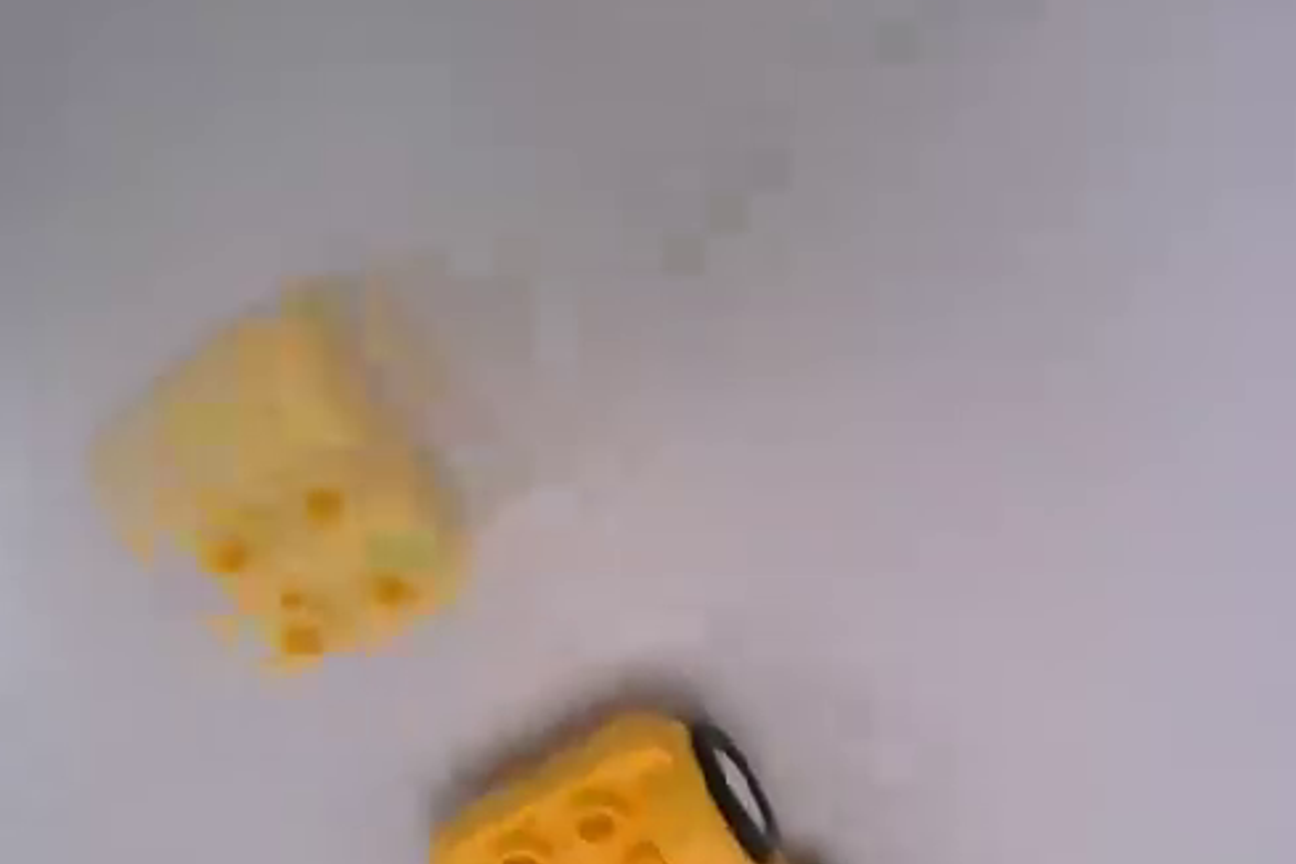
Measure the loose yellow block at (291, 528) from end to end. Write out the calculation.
True span ≈ 5.2 cm
Edge pixels: (213, 335), (342, 652)
Apparent span = √((342 − 213)² + (652 − 335)²) = 342 px
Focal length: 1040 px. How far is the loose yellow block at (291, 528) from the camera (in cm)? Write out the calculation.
Depth = focal length × true span ÷ apparent span = 1040 × 5.2 ÷ 342 = 15.8 cm
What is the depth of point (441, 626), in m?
0.182
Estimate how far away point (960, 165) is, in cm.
14.5
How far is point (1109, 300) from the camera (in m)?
0.156
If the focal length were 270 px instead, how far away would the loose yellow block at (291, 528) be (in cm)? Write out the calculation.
Depth = focal length × true span ÷ apparent span = 270 × 5.2 ÷ 342 = 4.1 cm
